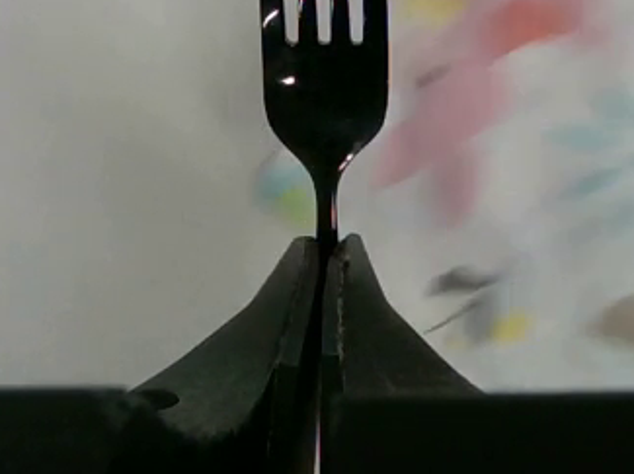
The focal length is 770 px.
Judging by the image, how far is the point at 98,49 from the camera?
209mm

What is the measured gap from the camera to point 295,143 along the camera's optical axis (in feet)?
0.47

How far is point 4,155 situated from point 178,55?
59mm

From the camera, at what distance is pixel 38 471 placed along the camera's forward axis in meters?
0.03

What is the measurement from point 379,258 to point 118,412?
0.17 metres

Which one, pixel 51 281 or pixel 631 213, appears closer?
pixel 631 213

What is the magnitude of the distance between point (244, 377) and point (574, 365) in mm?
135

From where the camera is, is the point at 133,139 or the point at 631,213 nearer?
the point at 631,213

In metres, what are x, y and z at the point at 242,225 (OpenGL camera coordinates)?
(-0.020, 0.003, -0.210)

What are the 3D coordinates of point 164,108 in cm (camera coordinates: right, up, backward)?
(-4.1, 3.5, -20.8)

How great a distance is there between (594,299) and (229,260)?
0.314 feet

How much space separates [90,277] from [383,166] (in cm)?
8.9

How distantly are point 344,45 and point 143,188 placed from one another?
9.3 cm

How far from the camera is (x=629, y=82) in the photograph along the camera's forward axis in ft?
0.60

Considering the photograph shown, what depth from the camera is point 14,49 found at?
0.21 m

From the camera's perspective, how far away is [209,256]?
21.3 centimetres

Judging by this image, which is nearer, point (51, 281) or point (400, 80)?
point (400, 80)

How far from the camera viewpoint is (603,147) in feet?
0.61

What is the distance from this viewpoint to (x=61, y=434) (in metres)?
0.03

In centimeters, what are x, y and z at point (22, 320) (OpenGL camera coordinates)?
(-8.4, -2.4, -22.9)

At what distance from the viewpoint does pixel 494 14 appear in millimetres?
185
